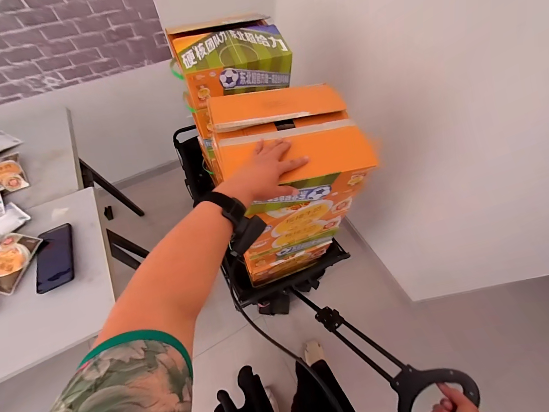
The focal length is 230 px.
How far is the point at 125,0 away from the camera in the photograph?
878mm

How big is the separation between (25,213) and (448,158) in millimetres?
1294

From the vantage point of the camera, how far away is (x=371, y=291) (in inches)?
55.58

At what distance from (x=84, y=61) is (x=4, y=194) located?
64.7 centimetres

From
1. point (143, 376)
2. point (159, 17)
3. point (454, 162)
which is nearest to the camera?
point (143, 376)

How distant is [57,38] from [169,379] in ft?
4.100

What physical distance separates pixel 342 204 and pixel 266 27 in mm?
579

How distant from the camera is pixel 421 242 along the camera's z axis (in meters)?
1.096

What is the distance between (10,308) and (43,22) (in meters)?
0.943

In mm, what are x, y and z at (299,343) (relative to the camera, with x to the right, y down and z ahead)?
(168, 942, 1593)

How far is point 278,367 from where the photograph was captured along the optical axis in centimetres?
113.2

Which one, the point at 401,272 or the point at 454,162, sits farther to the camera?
the point at 401,272

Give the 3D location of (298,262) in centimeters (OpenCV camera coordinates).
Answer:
(9.3, 22.2, 91.3)

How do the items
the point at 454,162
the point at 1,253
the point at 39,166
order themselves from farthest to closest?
the point at 454,162 → the point at 39,166 → the point at 1,253

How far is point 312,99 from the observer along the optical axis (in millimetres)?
544

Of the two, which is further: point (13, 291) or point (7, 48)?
point (7, 48)

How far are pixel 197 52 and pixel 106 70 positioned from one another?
0.674 m

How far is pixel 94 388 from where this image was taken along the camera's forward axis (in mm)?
162

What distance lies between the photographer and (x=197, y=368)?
3.282 ft

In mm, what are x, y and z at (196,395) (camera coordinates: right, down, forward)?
(-319, 777, 954)

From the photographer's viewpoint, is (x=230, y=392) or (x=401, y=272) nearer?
(x=230, y=392)

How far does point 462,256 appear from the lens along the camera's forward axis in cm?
102.6

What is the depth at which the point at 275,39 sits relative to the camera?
0.689 metres
